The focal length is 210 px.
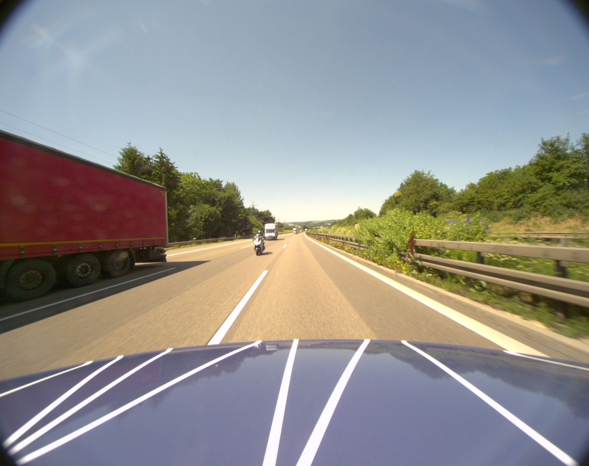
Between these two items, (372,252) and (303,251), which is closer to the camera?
(372,252)

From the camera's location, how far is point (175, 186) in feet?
110

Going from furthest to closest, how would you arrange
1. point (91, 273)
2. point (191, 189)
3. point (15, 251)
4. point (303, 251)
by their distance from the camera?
point (191, 189), point (303, 251), point (91, 273), point (15, 251)

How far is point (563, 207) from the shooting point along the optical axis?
872 inches

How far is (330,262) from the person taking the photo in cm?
1084

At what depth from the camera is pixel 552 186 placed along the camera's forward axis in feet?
82.6

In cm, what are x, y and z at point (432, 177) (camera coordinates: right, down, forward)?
(3816, -1520, 5789)

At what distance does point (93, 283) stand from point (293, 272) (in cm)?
673

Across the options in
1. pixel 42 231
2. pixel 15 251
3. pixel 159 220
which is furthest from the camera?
pixel 159 220

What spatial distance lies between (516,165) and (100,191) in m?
71.4

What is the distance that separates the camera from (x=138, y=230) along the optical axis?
8.94 meters

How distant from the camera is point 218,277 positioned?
26.4 ft

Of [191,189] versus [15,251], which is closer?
[15,251]

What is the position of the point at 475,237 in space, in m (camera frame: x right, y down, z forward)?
(5.66, 0.16, 6.52)

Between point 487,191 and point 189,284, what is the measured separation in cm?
4466

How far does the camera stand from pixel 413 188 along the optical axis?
56759mm

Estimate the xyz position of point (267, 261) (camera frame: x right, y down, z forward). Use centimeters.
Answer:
(-155, 164, 1221)

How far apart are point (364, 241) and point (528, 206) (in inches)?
1177

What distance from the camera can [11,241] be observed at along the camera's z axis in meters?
4.94

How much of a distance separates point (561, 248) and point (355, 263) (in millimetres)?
6410

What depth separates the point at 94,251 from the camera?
6.91 m

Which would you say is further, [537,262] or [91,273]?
[91,273]

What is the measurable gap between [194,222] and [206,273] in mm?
34492
